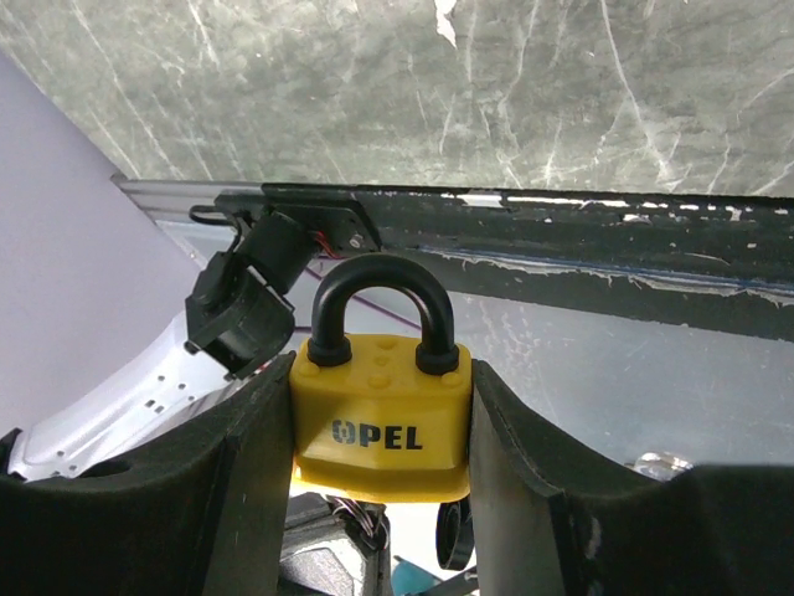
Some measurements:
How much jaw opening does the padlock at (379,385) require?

The padlock at (379,385): about 4.1 centimetres.

